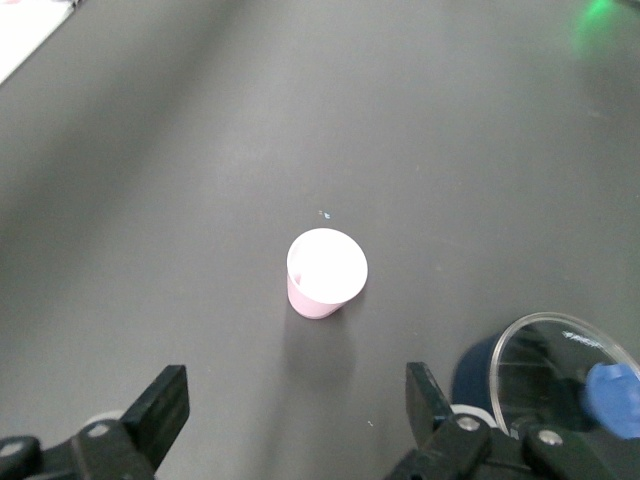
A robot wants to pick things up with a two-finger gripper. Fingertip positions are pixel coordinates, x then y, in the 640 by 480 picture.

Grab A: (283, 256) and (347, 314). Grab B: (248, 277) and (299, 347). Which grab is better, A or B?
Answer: A

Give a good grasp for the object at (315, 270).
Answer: [[280, 263], [358, 302]]

